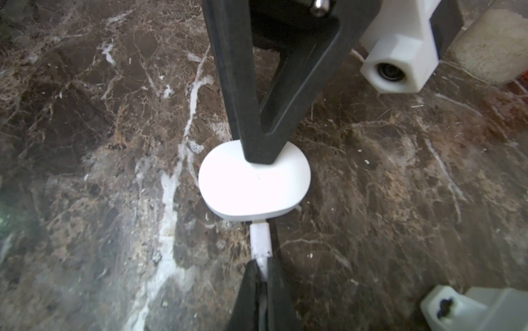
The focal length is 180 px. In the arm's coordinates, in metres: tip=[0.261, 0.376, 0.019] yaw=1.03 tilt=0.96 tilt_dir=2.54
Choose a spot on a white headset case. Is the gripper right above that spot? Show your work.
White headset case: pixel (255, 183)
Going straight down, the gripper lands at: (264, 270)
Error right in the image ~ -0.007 m
Error up in the image ~ 0.035 m
Image right, in the arm's axes = (cos(yaw), sin(yaw)) = (cos(1.03), sin(1.03)) = (0.515, 0.857)
Image up, in the arm's axes = (-sin(yaw), cos(yaw)) = (-0.857, 0.515)
Move = error right * image right + error up * image up = -0.007 * (0.515, 0.857) + 0.035 * (-0.857, 0.515) = (-0.034, 0.012) m
Goal = tip + move = (0.261, 0.376) + (-0.034, 0.012) = (0.227, 0.388) m
Length of the move = sqrt((-0.034)**2 + 0.012**2) = 0.036 m
Lined up (within 0.02 m)? 0.036 >= 0.02, so no
